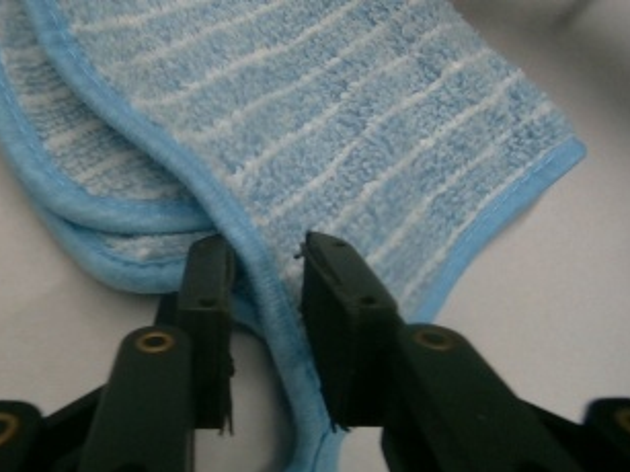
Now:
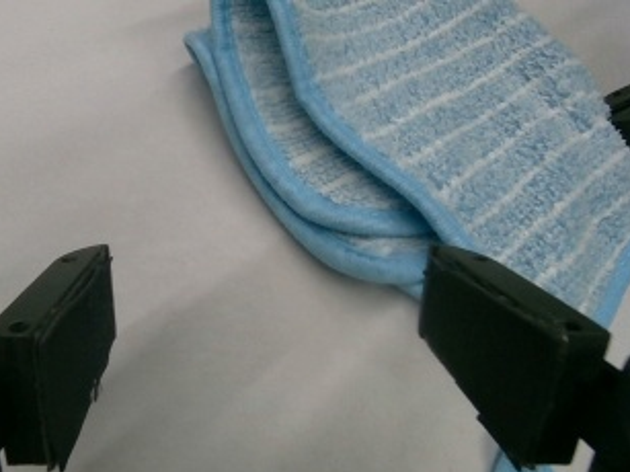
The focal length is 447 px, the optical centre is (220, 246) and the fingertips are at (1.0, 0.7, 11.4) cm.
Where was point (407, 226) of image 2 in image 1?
[179, 220]
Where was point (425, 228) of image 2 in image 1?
[204, 221]
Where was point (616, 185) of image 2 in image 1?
[451, 156]
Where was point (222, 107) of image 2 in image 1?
out of view
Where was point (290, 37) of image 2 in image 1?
out of view
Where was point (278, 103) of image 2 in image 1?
[37, 67]
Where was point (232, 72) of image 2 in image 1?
out of view
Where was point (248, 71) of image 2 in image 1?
out of view
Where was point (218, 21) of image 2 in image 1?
out of view
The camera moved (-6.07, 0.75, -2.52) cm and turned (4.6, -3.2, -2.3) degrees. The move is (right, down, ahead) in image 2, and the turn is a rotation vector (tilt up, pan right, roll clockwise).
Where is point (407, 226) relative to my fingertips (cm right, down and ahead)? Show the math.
In image 1: (179, 220)
Lens distortion: small
Corrected for the turn = (179, 220) rotated by (-4.6, 3.2, 2.3) degrees = (204, 255)
Disparity in x = 204 − 407 = -203 px
Pixels from centre = 204 − 220 = -16 px
Depth = (focal length × move right − pixels from centre × move ahead) ÷ disparity = (447 × (-6.07) − (-16) × (-2.52)) ÷ (-203) = (-2713.29 − 40.32) ÷ (-203) = -2753.61 ÷ (-203) = 13.6 cm
Right of the camera = (x − centre x) × depth ÷ focal length = (407 − 220) × 13.6 ÷ 447 = 5.7 cm
Down from the camera = (y − centre y) × depth ÷ focal length = (226 − 246) × 13.6 ÷ 447 = -0.6 cm
From the fingertips = (right, down, depth) − fingertips = (5.7, -0.6, 13.6) − (1.0, 0.7, 11.4) = (4.7, -1.3, 2.2) cm
Between the fingers? no
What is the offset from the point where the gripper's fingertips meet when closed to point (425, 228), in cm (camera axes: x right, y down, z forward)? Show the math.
In image 1: (204, 221)
Lens distortion: small
Corrected for the turn = (204, 221) rotated by (-4.6, 3.2, 2.3) degrees = (229, 257)
Disparity in x = 229 − 425 = -196 px
Pixels from centre = 229 − 220 = 9 px
Depth = (focal length × move right − pixels from centre × move ahead) ÷ disparity = (447 × (-6.07) − 9 × (-2.52)) ÷ (-196) = (-2713.29 − (-22.68)) ÷ (-196) = -2690.61 ÷ (-196) = 13.7 cm
Right of the camera = (x − centre x) × depth ÷ focal length = (425 − 220) × 13.7 ÷ 447 = 6.3 cm
Down from the camera = (y − centre y) × depth ÷ focal length = (228 − 246) × 13.7 ÷ 447 = -0.6 cm
From the fingertips = (right, down, depth) − fingertips = (6.3, -0.6, 13.7) − (1.0, 0.7, 11.4) = (5.3, -1.3, 2.3) cm
Between the fingers? no
